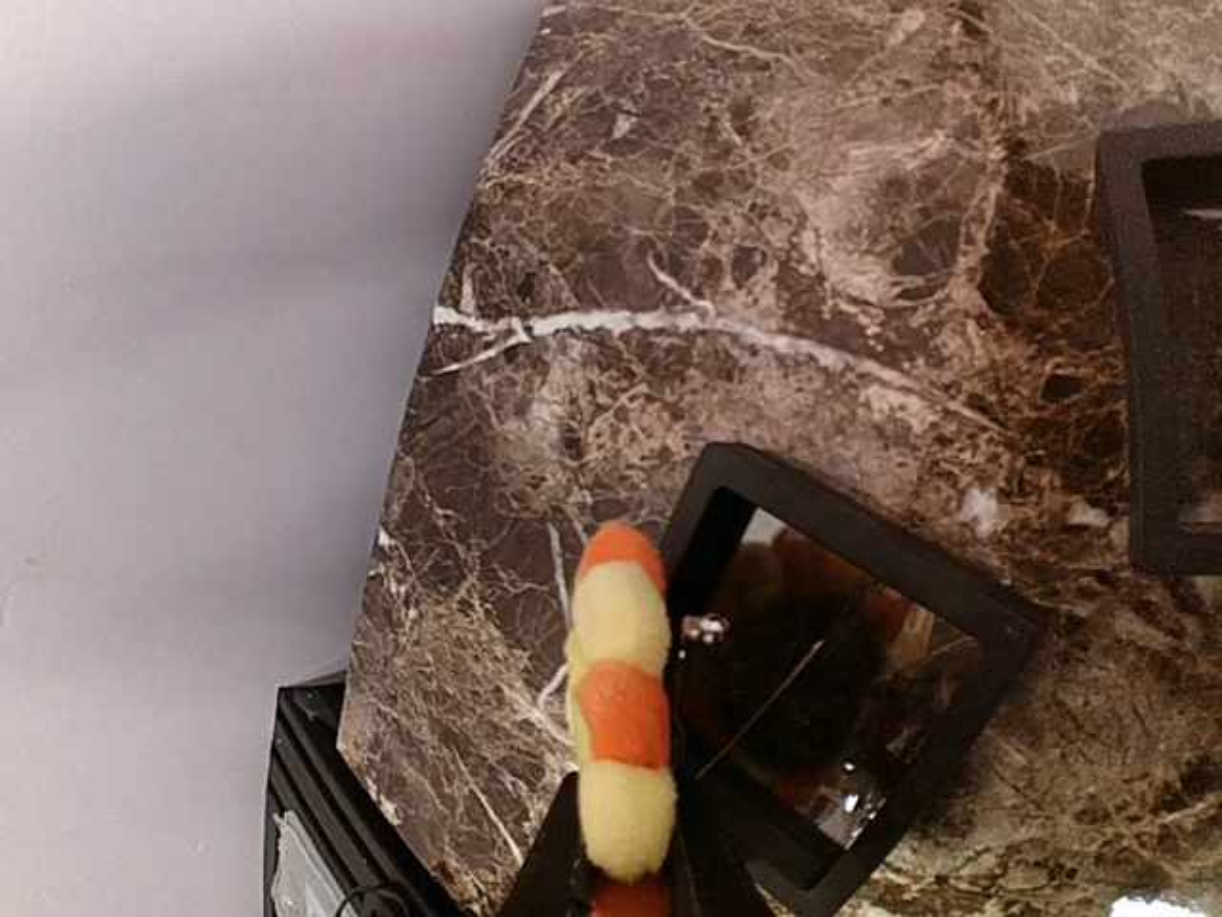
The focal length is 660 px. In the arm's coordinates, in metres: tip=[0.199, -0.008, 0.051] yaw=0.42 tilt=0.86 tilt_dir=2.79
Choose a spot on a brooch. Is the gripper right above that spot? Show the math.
Brooch: at (621, 711)
Spot straight below the gripper: (755, 733)
Error right in the picture ≈ 0.016 m (measured in the arm's xy plane; from this camera angle, the point appears left of the landing spot)
Error up in the picture ≈ 0.021 m
Picture right, in the arm's axes = (cos(yaw), sin(yaw)) = (cos(0.42), sin(0.42)) = (0.913, 0.408)
Picture up, in the arm's axes = (-sin(yaw), cos(yaw)) = (-0.408, 0.913)
Move = error right × picture right + error up × picture up = 0.016 × (0.913, 0.408) + 0.021 × (-0.408, 0.913) = (0.006, 0.026) m
New position = tip + move = (0.199, -0.008) + (0.006, 0.026) = (0.205, 0.018) m
Distance to move = √(0.006² + 0.026²) = 0.027 m
Lined up (within 0.02 m)? 0.027 ≥ 0.02, so no
